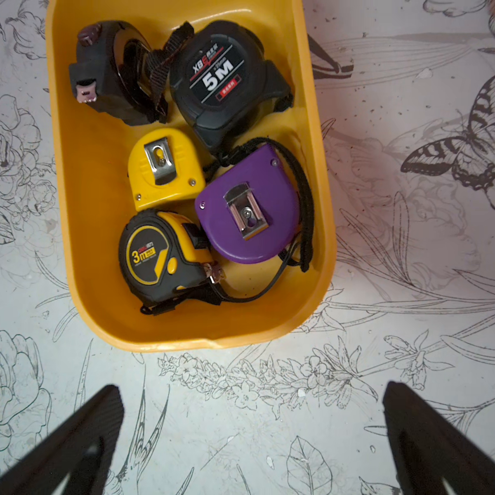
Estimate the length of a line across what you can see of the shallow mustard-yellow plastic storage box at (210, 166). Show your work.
Actual size ≈ 16.3 cm
Edges: (58, 180), (324, 157)
Size in the image = sqrt((324 - 58)^2 + (180 - 157)^2) = 267 px
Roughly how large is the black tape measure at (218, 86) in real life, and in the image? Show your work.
Actual size ≈ 6.4 cm
Edges: (181, 113), (263, 55)
Size in the image = sqrt((263 - 181)^2 + (113 - 55)^2) = 100 px
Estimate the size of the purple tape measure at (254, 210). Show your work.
Actual size ≈ 6.6 cm
Edges: (210, 242), (291, 184)
Size in the image = sqrt((291 - 210)^2 + (242 - 184)^2) = 100 px
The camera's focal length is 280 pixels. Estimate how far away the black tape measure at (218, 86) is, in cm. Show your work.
Depth = focal length * actual size / size in the image = 280 * 6.4 / 100 = 17.9 cm
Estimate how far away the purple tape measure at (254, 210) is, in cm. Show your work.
Depth = focal length * actual size / size in the image = 280 * 6.6 / 100 = 18.5 cm
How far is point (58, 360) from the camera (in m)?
0.248
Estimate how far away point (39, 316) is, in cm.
25.2
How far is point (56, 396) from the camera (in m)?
0.247
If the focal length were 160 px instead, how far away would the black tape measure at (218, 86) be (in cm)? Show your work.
Depth = focal length * actual size / size in the image = 160 * 6.4 / 100 = 10.2 cm
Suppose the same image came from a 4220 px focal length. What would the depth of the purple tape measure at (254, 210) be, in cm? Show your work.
Depth = focal length * actual size / size in the image = 4220 * 6.6 / 100 = 278.5 cm
